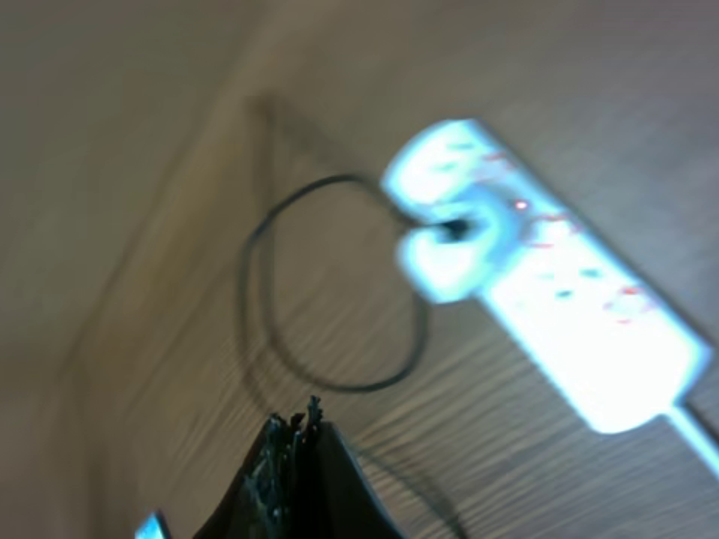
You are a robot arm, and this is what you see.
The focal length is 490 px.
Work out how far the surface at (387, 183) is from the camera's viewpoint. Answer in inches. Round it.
15 in

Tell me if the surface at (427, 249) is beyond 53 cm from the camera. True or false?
false

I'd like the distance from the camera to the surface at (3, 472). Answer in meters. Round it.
0.95 m

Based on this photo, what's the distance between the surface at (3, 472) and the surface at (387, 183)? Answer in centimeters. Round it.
109 cm

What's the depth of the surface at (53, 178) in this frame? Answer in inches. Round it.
19 in

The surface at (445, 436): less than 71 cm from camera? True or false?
true

